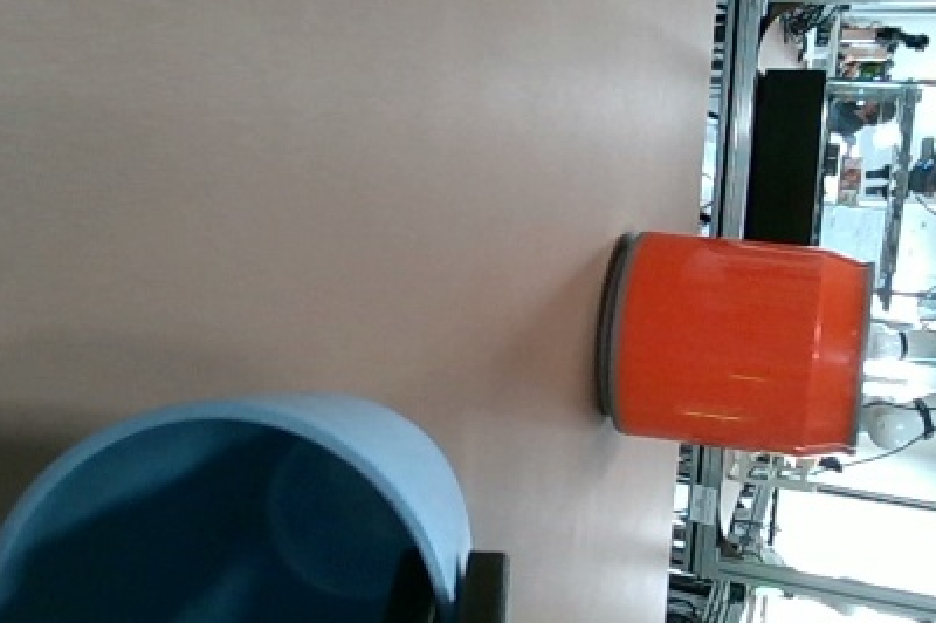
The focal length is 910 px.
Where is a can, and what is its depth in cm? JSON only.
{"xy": [735, 340], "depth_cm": 69.4}
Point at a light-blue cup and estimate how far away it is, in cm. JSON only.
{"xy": [211, 577], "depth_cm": 20.2}
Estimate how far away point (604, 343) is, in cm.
72.8
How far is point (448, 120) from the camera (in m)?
0.423
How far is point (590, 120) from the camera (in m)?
0.652
